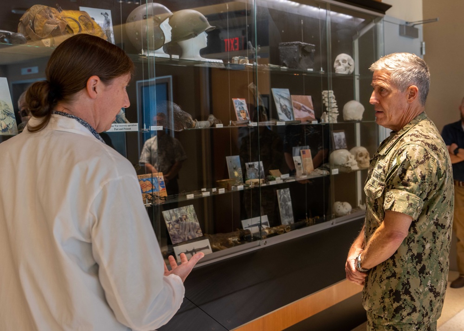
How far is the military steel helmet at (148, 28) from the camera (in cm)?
237.9
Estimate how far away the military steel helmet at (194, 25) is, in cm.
263.3
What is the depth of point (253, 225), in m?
3.098
